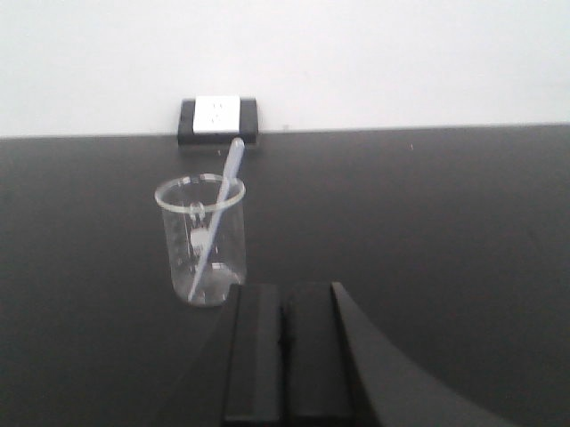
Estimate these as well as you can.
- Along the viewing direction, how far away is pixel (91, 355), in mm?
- approximately 339 mm
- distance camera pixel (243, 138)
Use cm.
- approximately 82.4 cm
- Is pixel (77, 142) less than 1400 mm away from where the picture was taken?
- yes
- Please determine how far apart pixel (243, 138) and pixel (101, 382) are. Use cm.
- approximately 56.9 cm
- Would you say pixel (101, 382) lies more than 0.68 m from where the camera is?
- no
